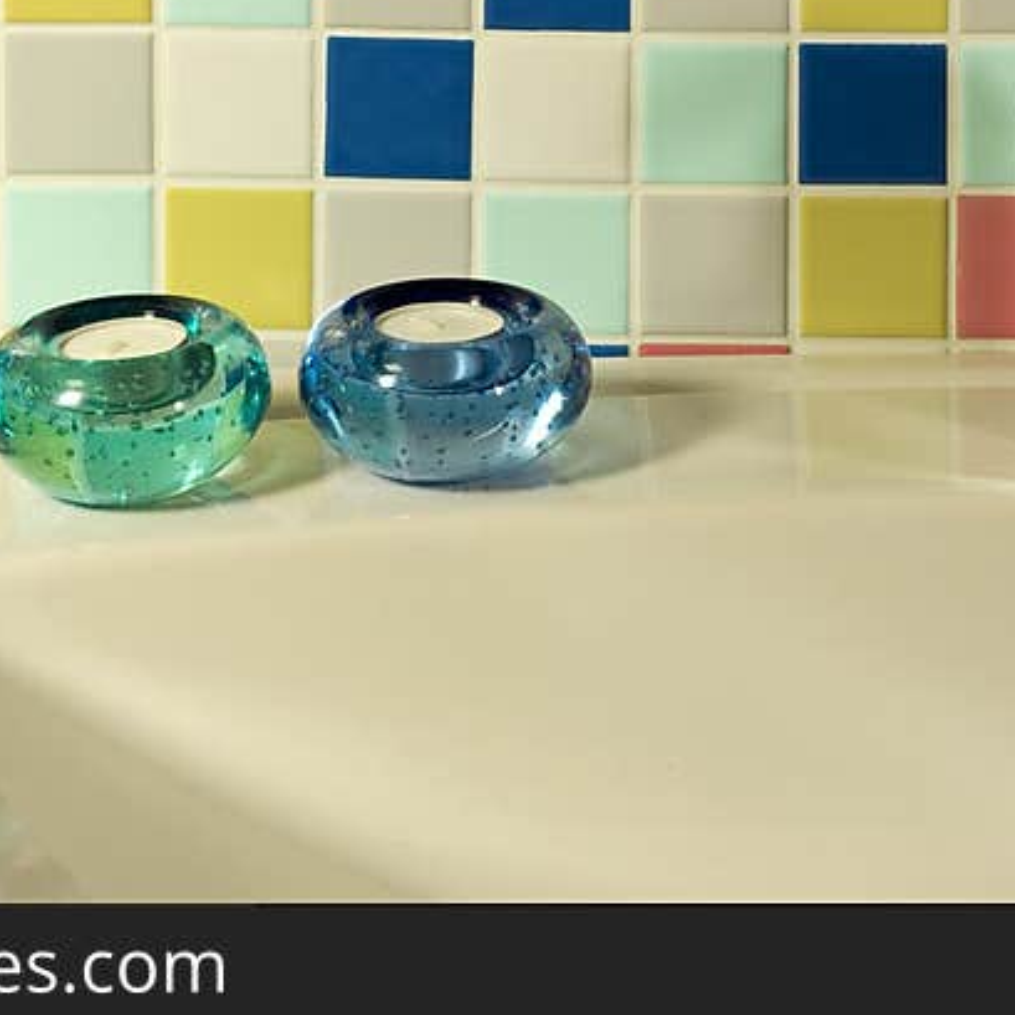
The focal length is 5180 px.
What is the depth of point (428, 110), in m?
1.718
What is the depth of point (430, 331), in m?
1.619
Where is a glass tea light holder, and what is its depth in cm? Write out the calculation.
Pixel: (445, 378)
Endpoints: (301, 383), (589, 373)
Size in the image = √((589 − 301)² + (383 − 373)²) = 288 px
True size ≈ 9.0 cm
Distance = focal length × true size ÷ size in the image = 5180 × 9.0 ÷ 288 = 161.9 cm
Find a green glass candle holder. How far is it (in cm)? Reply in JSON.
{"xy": [125, 398], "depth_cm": 158.8}
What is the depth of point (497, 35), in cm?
171.1
